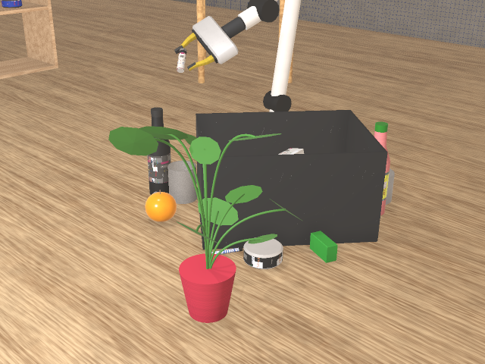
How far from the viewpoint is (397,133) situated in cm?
207.1

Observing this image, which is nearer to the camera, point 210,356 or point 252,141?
point 210,356

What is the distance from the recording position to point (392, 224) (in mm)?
1479

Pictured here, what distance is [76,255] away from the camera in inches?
52.58

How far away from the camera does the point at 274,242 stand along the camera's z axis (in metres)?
1.32

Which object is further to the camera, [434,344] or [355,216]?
[355,216]

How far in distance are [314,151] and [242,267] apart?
45.4cm

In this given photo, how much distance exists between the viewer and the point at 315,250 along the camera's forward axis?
134.6cm

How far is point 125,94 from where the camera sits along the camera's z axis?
2477 mm

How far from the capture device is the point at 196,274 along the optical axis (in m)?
1.10

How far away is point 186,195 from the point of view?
5.120ft

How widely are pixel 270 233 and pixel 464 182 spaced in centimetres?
66.6

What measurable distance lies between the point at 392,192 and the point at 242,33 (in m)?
2.32

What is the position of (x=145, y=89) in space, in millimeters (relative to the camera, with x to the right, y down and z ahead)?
(-404, -382, 2540)

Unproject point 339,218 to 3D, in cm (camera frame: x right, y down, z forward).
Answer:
(21.7, 8.0, 136.5)

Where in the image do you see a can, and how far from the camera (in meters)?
(263, 254), 1.277 meters

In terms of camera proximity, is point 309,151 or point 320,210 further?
point 309,151

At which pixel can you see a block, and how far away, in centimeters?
[323, 246], 130.9 centimeters

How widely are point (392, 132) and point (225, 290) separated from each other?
1.19 meters
